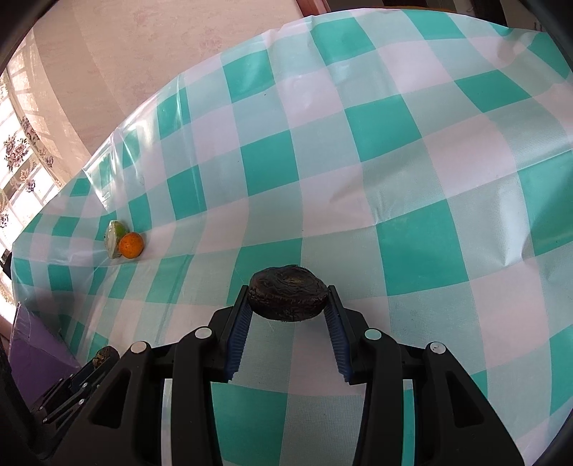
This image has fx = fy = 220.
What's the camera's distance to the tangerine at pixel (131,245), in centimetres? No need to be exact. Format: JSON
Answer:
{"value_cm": 24}
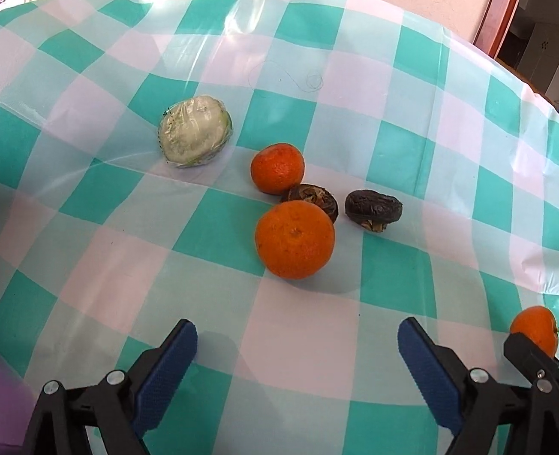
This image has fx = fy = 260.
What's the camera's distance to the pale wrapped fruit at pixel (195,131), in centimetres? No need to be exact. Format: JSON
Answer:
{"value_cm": 18}
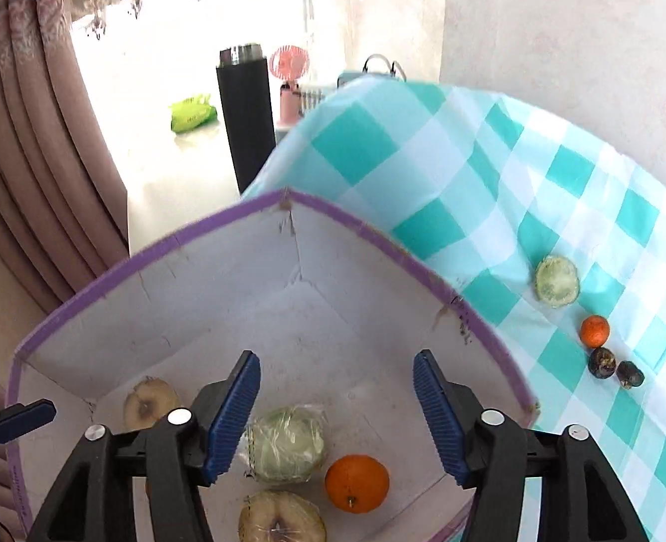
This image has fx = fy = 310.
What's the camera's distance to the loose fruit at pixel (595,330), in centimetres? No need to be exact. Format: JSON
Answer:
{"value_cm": 24}
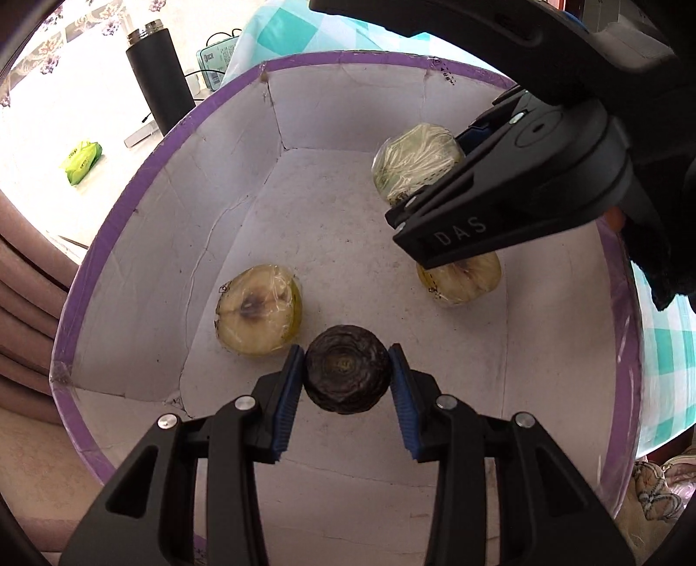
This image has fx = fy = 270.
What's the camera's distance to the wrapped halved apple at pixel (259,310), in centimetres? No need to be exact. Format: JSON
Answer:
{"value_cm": 16}
